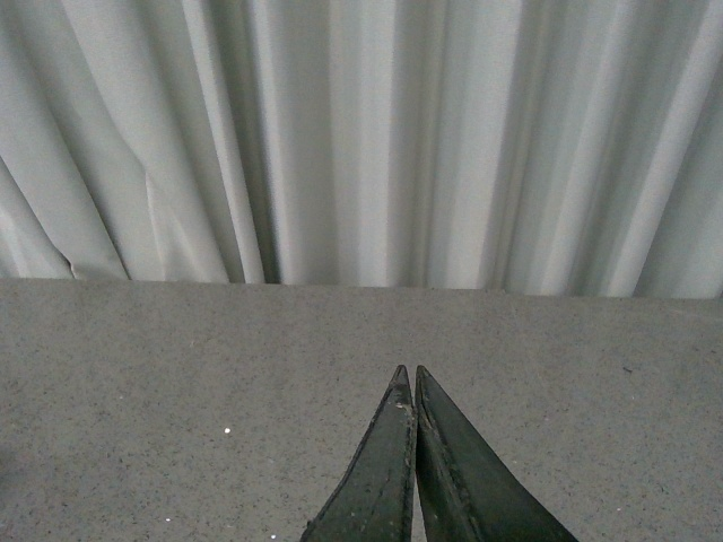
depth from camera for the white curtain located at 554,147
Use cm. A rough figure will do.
58 cm.
